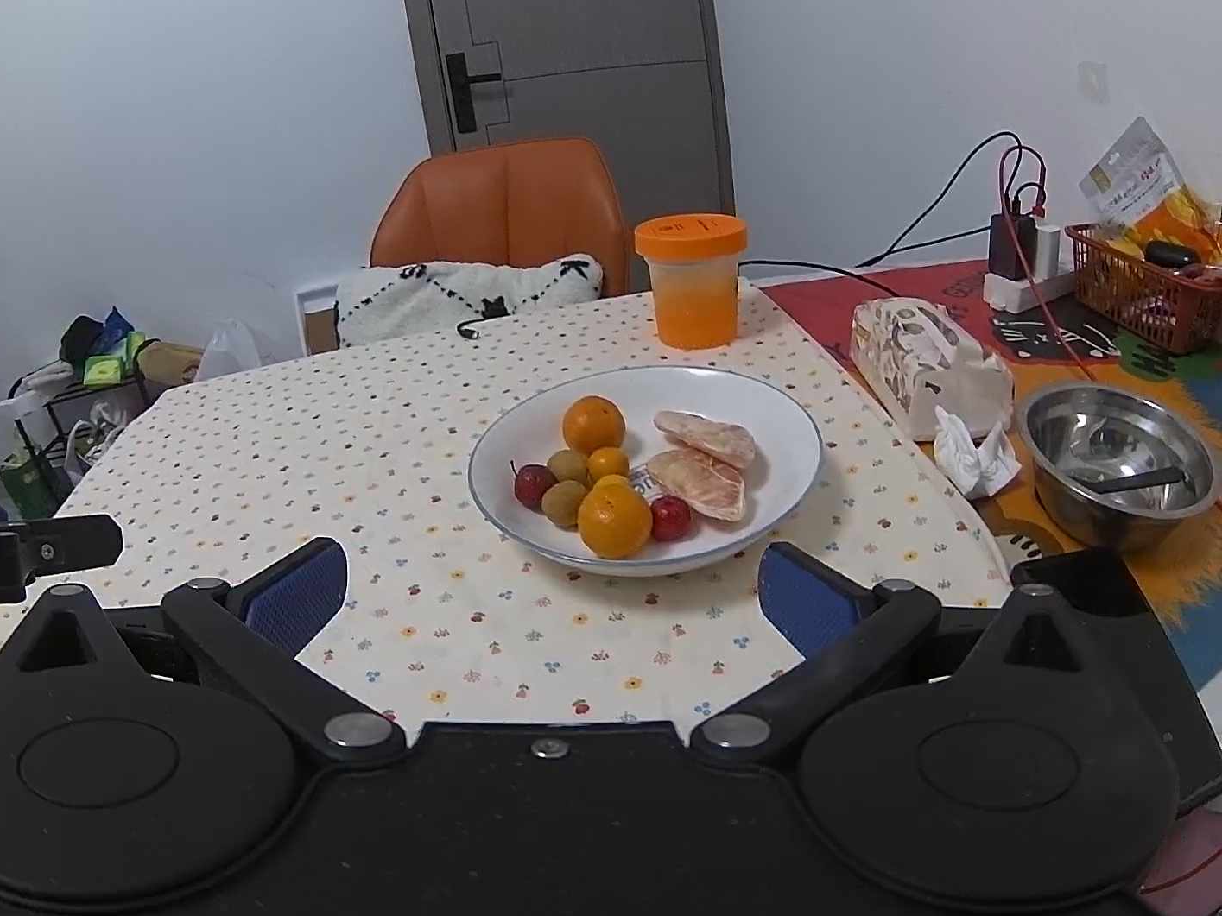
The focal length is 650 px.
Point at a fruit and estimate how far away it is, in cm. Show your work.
Pixel: (591, 425)
Edges: (562, 432), (622, 416)
Size in the image = sqrt((622 - 562)**2 + (432 - 416)**2) = 62 px
True size ~ 3.9 cm
Depth = focal length * true size / size in the image = 650 * 3.9 / 62 = 40.9 cm
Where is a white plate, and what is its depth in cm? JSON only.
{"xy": [523, 437], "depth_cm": 41.8}
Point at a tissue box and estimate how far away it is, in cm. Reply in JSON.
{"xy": [917, 359], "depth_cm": 37.5}
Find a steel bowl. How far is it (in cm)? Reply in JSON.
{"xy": [1085, 432], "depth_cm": 30.7}
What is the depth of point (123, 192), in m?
1.623
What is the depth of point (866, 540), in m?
0.314
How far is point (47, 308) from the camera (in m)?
1.712
